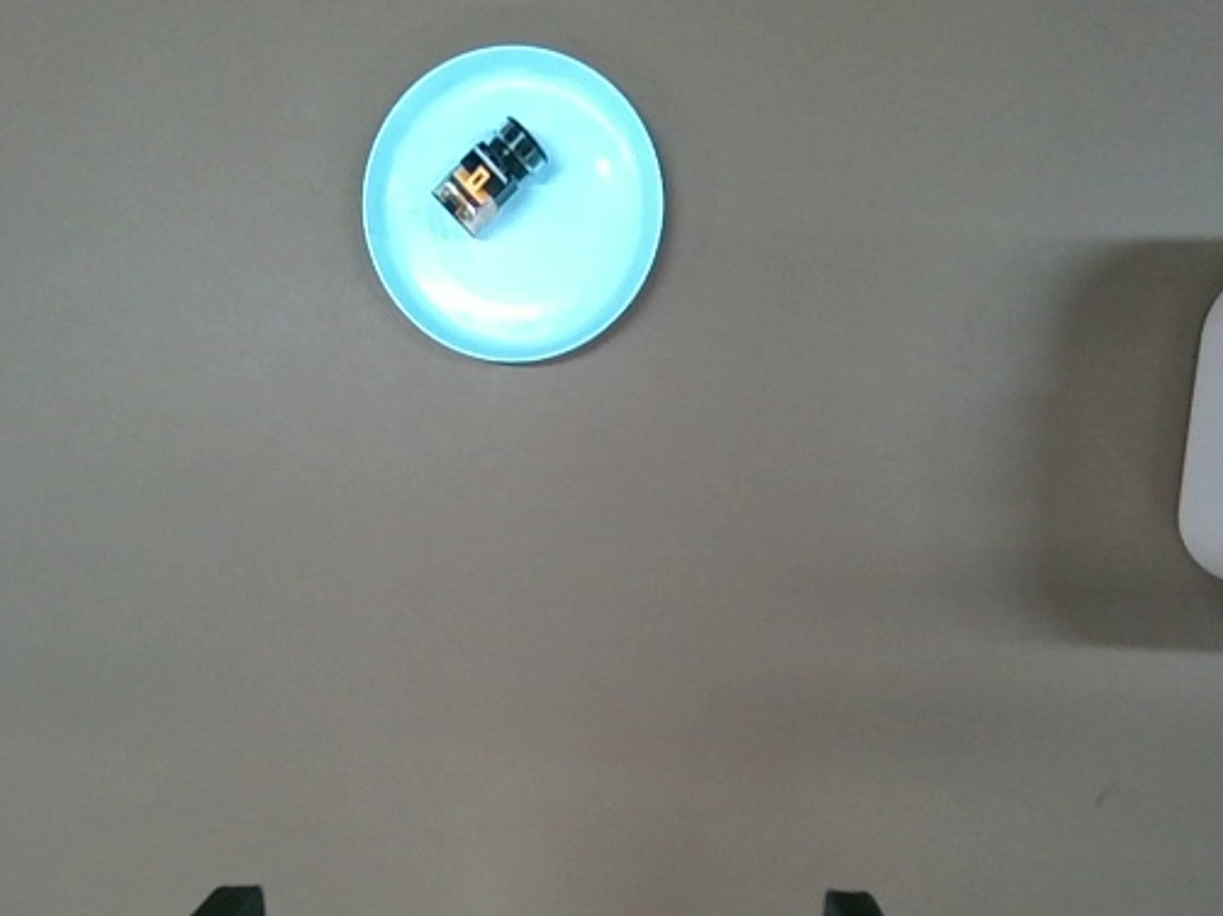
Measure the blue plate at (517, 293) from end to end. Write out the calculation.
Real span ≈ 18.6 cm
Edges: (512, 47), (512, 361)
Apparent span = 361 − 47 = 314 px
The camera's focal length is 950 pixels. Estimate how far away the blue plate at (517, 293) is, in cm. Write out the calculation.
Depth = focal length × real span ÷ apparent span = 950 × 18.6 ÷ 314 = 56.3 cm
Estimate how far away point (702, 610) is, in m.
0.633
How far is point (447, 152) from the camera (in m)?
0.583
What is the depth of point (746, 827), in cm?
65.9
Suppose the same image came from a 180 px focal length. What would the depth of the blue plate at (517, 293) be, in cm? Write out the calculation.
Depth = focal length × real span ÷ apparent span = 180 × 18.6 ÷ 314 = 10.7 cm
